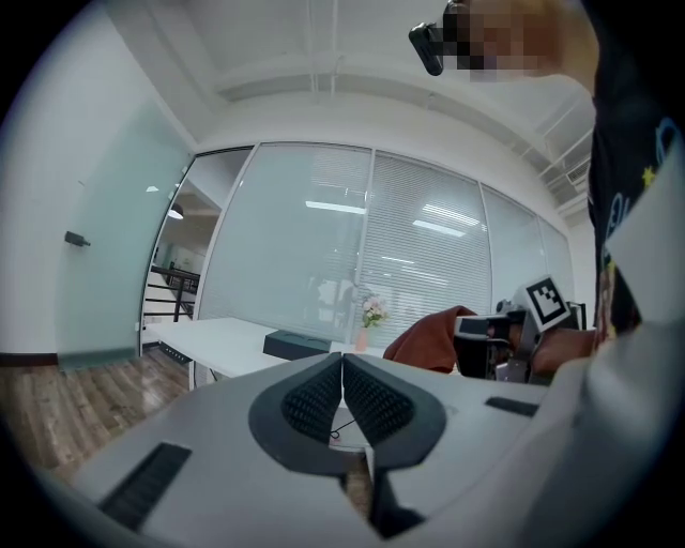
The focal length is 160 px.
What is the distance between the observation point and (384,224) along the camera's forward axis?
108.2 cm

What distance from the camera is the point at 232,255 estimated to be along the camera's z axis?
3.426ft

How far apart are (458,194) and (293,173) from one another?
140.2 centimetres

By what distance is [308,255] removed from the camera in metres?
1.047

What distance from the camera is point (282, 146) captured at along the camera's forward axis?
120.7 centimetres

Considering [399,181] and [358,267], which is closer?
[358,267]

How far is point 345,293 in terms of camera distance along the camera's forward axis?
1005 millimetres

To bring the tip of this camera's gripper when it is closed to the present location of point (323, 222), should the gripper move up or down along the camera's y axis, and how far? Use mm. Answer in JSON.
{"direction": "up", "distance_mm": 407}

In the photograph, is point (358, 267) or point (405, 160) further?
point (405, 160)

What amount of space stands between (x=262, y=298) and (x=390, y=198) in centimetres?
115.2

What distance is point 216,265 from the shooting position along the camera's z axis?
1030mm

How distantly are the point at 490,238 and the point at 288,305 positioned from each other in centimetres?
168.6

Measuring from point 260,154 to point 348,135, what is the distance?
0.823 metres

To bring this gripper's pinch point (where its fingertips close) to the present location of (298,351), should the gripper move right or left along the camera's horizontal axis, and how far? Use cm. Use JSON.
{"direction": "left", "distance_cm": 16.3}

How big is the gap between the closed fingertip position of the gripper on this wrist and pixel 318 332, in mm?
932

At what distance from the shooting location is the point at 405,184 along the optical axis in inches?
45.12

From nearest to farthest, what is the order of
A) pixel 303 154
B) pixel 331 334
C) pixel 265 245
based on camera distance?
pixel 331 334 < pixel 265 245 < pixel 303 154

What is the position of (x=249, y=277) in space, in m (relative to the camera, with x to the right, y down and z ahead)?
(-0.633, 0.032, 1.023)

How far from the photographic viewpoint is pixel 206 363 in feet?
1.159

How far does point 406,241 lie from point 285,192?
38.04 inches

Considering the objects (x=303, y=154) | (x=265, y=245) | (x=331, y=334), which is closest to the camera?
(x=331, y=334)

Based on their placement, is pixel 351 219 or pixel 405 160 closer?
pixel 351 219

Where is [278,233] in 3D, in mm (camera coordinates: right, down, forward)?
(-442, -275, 1070)

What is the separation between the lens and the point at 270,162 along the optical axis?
1174mm

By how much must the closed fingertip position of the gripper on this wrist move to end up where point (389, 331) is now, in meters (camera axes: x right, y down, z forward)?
(0.287, 0.314, 0.853)

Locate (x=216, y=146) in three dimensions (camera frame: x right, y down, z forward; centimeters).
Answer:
(-135.0, -137.1, 120.2)

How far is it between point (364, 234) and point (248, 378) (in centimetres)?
105.6
